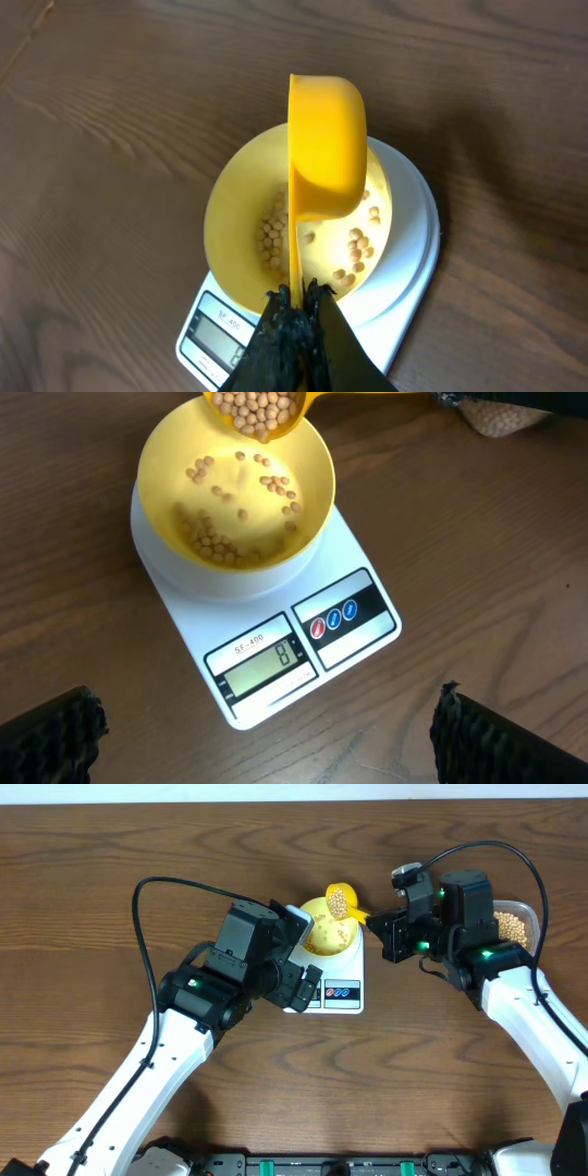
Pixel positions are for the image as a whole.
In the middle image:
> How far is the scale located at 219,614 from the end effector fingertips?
16.3 cm
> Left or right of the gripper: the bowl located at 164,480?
Left
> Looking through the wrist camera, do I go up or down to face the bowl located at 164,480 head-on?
Up
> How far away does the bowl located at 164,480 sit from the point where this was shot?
23.1 cm
